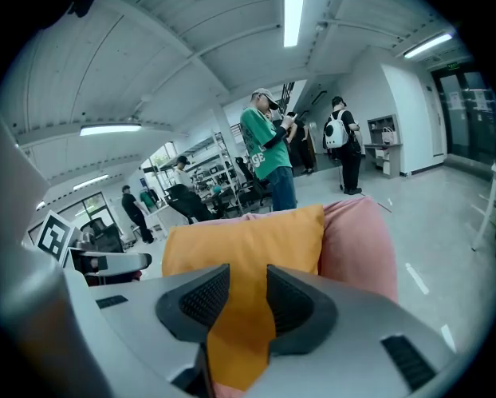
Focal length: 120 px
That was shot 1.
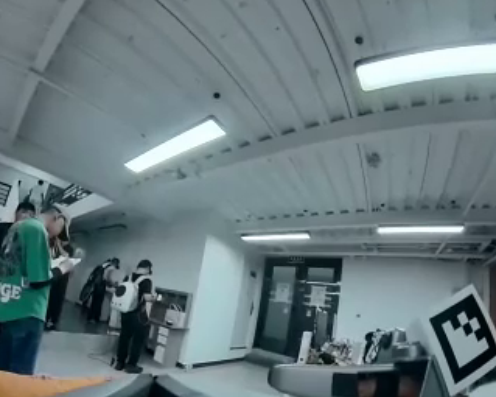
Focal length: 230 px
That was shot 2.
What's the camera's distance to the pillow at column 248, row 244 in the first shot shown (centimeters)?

Around 20 cm

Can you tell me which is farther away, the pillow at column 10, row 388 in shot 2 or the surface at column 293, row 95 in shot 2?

The surface at column 293, row 95 in shot 2

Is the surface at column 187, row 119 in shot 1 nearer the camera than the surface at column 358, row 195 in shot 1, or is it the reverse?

The surface at column 358, row 195 in shot 1

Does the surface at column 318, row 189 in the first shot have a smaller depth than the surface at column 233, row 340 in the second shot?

Yep

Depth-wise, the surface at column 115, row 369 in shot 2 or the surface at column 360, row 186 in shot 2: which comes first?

The surface at column 115, row 369 in shot 2

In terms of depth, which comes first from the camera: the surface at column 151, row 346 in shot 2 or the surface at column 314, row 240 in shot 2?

The surface at column 151, row 346 in shot 2

